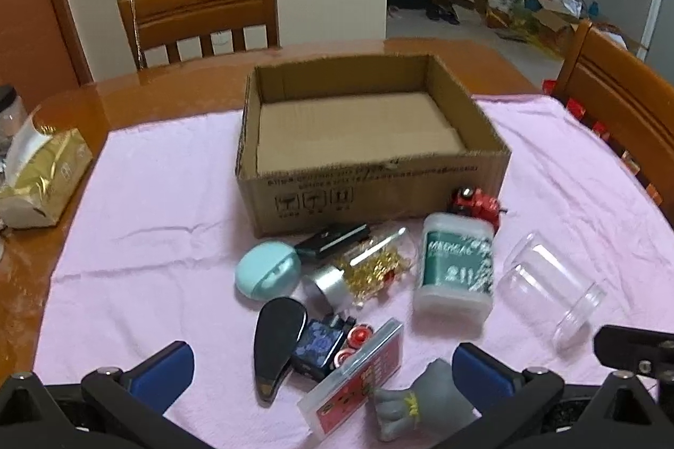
**Question:** Which arrow key, left or right, moves a cursor on this image from the gold tissue pack toward the red toy car?
(A) right
(B) left
**Answer:** A

**Question:** For someone facing the camera, would it be right to tell them the gold tissue pack is on their right compared to the green-and-white medical bottle at (x=455, y=268)?
(A) yes
(B) no
**Answer:** A

**Question:** Which image half, left or right, should the arm drop a lid in so it shares a side with the green-and-white medical bottle at (x=455, y=268)?
(A) left
(B) right
**Answer:** B

**Question:** Of two statements, 'the red toy car is left of the centre' and 'the red toy car is right of the centre', which is true, the second or the first?
(A) the second
(B) the first
**Answer:** A

